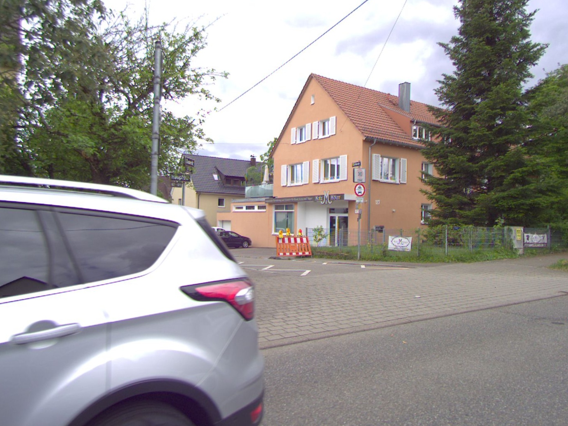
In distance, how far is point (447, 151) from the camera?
2043 centimetres

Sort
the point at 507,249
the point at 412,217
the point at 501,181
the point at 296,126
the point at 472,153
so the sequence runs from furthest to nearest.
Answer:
the point at 296,126
the point at 412,217
the point at 472,153
the point at 501,181
the point at 507,249

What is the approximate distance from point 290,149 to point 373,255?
16.4m

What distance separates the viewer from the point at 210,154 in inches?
2163

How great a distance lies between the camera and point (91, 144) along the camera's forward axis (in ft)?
24.6

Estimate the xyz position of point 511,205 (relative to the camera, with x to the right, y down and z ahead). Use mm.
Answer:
(10322, -320, 19383)

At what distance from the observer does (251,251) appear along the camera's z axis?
7.57 ft

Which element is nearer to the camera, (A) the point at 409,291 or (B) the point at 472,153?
(A) the point at 409,291

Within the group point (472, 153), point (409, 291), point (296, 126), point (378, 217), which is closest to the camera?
point (409, 291)

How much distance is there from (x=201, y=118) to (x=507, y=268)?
10.0m

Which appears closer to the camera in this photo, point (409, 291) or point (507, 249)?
point (409, 291)

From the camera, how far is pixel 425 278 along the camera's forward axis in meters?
10.5

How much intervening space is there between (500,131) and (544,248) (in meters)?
5.63

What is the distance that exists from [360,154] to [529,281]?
1654 cm

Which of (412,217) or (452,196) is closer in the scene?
(452,196)

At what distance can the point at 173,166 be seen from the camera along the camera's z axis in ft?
30.7

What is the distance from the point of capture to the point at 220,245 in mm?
2179

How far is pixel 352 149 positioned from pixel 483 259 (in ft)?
42.8

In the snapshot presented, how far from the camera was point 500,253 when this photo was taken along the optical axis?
53.9 feet

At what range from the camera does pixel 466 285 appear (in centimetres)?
954

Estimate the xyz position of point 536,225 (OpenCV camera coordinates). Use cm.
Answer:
(1135, 54, 1930)

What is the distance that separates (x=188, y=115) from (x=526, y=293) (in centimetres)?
846

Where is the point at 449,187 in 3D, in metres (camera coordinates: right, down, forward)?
(8.55, -1.30, 21.89)
